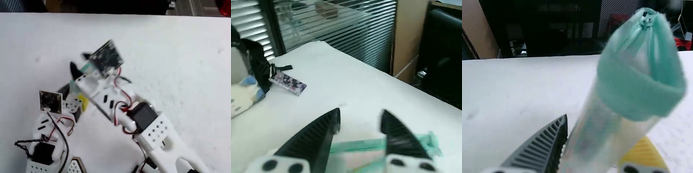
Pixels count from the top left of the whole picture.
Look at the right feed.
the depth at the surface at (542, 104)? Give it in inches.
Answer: 12.9 inches
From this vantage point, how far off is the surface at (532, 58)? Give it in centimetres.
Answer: 45.9 centimetres
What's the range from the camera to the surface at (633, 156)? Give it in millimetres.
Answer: 92 millimetres
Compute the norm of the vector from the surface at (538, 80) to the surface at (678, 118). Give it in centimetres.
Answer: 30.7 centimetres
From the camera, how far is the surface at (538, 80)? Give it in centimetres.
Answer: 38.6 centimetres
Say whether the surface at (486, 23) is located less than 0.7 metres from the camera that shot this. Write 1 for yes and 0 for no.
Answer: 0
